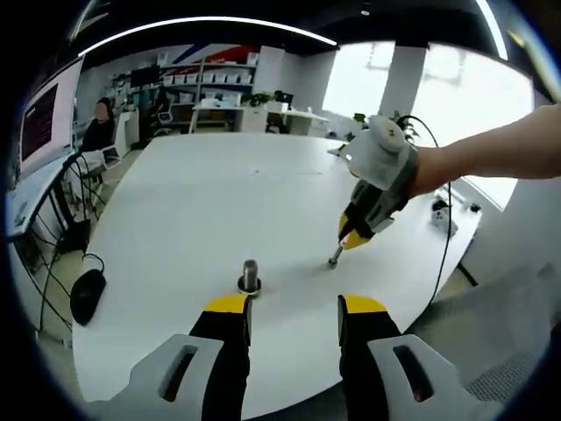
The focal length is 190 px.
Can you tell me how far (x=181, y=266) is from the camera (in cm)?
26.9

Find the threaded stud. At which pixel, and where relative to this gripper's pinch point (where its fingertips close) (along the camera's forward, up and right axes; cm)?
(336, 256), offset (20.6, -3.0, 8.4)

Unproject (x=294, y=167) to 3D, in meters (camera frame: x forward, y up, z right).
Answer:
(0.685, 0.168, 0.008)

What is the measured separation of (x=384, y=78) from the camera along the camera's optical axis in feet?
7.773

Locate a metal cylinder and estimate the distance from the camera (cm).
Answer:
(250,275), 23.2 cm

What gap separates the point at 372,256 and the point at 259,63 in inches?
223.50

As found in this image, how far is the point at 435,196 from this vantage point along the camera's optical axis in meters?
0.847

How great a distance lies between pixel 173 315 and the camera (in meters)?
0.198

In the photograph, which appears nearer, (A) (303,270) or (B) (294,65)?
(A) (303,270)

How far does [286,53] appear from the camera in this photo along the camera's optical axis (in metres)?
3.966

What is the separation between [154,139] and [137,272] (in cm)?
89.5

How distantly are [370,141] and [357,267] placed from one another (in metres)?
0.262

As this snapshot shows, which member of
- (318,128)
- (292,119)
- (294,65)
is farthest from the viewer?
(294,65)

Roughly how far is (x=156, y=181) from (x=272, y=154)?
481 millimetres

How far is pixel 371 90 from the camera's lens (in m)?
2.716

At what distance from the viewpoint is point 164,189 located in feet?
1.422

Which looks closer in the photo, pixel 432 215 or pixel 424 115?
pixel 432 215

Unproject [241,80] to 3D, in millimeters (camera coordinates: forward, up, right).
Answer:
(4033, 3648, -1391)

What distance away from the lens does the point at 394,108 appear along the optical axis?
90.64 inches
